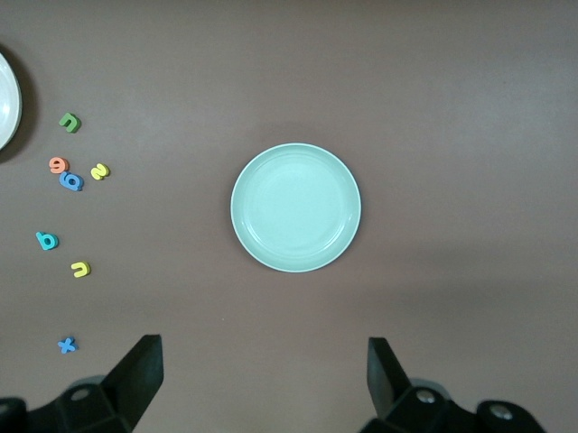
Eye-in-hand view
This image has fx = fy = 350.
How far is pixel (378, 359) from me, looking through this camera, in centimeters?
12.8cm

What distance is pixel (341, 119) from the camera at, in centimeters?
54.2cm

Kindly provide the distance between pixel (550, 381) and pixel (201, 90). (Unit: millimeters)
755mm

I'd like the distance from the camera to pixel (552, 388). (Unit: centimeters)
59.5cm

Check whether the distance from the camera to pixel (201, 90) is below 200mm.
no

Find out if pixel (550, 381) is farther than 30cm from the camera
yes

